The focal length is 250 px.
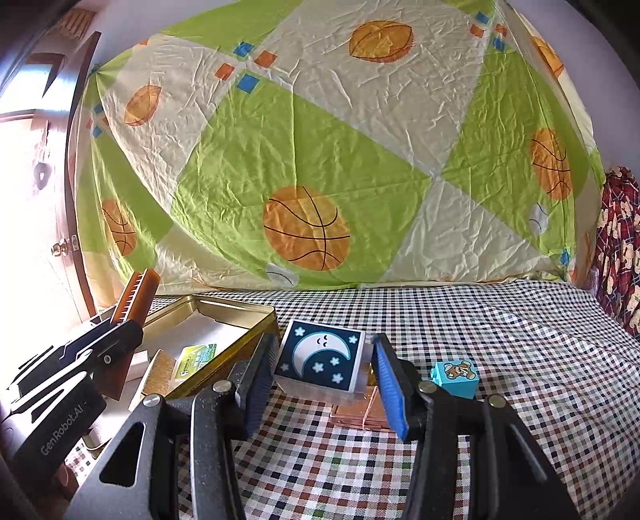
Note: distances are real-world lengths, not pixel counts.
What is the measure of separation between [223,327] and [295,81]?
1.470 feet

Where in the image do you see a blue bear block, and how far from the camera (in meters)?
(456, 376), 0.182 meters

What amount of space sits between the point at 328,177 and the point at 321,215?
0.07 m

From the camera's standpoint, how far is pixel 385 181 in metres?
0.38

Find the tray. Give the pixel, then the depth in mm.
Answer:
(223, 312), 369 mm

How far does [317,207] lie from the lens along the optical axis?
1.353 feet

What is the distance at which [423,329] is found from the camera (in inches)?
12.49

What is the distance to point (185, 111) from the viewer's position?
0.37 m

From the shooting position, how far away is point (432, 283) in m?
0.44

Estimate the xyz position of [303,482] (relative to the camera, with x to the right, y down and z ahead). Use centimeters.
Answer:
(-1.4, 15.0, 13.1)

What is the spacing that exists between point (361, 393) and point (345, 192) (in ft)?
1.18

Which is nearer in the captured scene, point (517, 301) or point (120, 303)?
point (120, 303)

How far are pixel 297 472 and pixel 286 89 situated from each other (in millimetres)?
529

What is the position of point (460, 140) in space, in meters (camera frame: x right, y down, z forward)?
(0.246, -0.241, 0.339)

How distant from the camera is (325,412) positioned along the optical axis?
0.20m

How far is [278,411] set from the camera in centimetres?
20.4

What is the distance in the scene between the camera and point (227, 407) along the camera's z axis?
0.07 metres

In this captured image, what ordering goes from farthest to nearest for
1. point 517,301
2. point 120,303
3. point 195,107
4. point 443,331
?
point 195,107, point 517,301, point 443,331, point 120,303

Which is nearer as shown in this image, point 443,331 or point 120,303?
point 120,303
